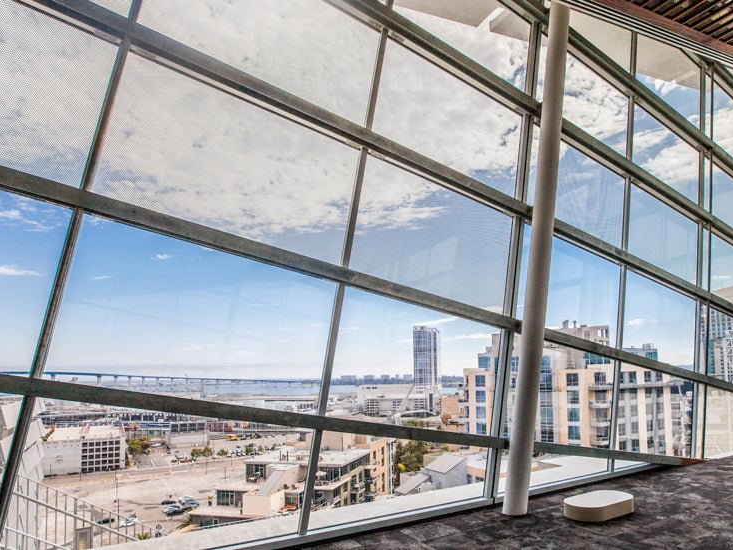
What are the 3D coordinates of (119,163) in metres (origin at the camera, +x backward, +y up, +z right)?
(-4.25, 0.90, -1.96)

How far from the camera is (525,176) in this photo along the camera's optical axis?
268 inches

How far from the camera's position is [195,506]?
441 cm

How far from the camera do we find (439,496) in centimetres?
579

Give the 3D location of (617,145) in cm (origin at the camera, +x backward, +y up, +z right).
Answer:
(-832, 227, 440)

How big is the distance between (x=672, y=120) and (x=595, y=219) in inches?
142

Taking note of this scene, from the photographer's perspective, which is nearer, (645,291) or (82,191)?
(82,191)

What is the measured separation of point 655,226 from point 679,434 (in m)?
4.08

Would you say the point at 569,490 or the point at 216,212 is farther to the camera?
the point at 569,490

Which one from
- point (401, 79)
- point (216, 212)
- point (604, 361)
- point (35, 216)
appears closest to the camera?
point (35, 216)

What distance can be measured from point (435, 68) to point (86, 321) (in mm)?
4726

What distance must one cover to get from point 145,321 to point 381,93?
3431 millimetres

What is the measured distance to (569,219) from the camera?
7460 millimetres

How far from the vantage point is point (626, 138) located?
851cm

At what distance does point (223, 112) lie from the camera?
4.81 metres

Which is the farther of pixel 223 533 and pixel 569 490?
pixel 569 490

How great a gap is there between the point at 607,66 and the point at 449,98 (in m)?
3.87

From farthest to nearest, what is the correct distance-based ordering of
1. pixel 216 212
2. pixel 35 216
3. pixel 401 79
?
pixel 401 79 → pixel 216 212 → pixel 35 216

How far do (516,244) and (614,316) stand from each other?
9.02 feet

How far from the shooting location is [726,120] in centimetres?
1101

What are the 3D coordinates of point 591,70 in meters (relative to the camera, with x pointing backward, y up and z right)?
(-8.17, 3.50, 3.86)

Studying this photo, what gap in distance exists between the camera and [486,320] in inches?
248

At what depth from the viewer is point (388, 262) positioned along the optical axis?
5602mm
